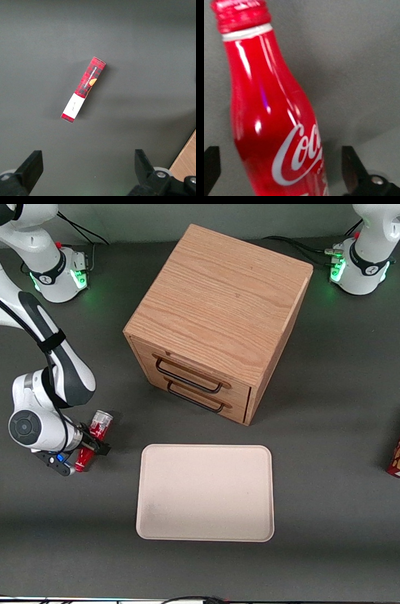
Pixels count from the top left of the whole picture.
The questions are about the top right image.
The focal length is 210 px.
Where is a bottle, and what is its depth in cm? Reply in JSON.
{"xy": [270, 111], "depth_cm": 11.4}
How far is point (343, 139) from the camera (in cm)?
16.3
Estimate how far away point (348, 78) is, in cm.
14.7
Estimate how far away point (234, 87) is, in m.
0.12
